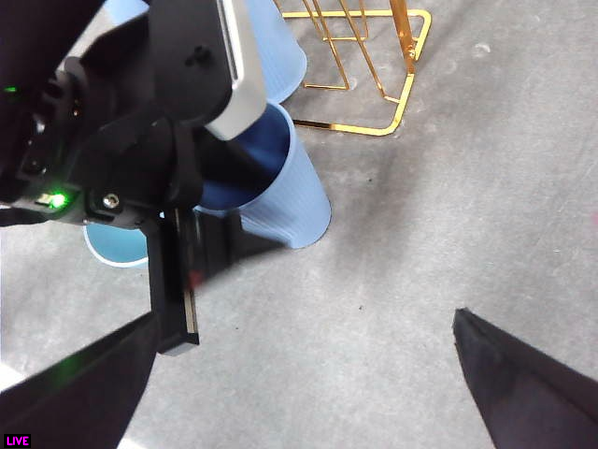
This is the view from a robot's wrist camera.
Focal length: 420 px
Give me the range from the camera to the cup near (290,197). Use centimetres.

I'd say 26.4 cm.

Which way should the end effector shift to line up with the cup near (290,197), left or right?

Hmm, left.

